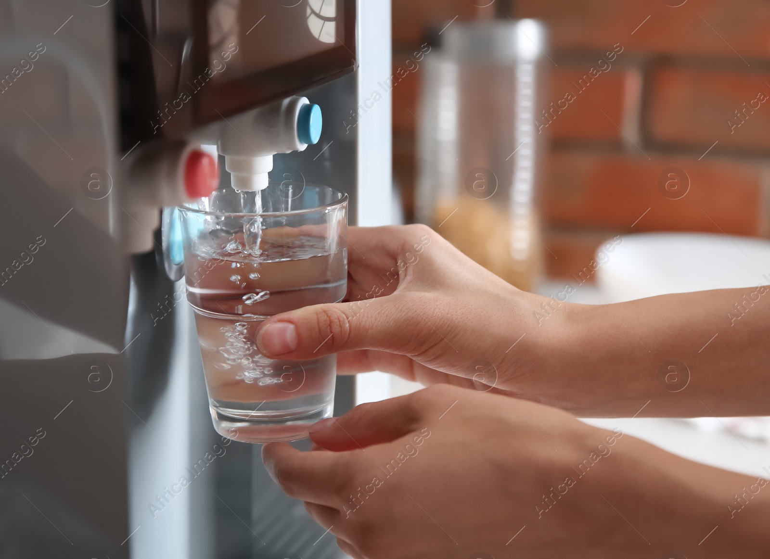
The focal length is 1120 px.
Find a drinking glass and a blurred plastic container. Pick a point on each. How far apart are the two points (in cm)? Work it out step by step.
Drinking glass: at (260, 287), depth ≈ 47.3 cm
Blurred plastic container: at (483, 144), depth ≈ 95.1 cm
Difference in the image plane ≈ 18.0 cm
Depth difference = 95.1 − 47.3 = 47.8 cm
Straight-line distance = √(difference in the image plane² + depth difference²) = √(18.0² + 47.8²) = 51.1 cm
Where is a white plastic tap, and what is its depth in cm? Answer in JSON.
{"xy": [266, 138], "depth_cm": 46.9}
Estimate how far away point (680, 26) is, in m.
0.99
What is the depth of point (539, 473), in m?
0.45
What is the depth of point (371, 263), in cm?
58.5
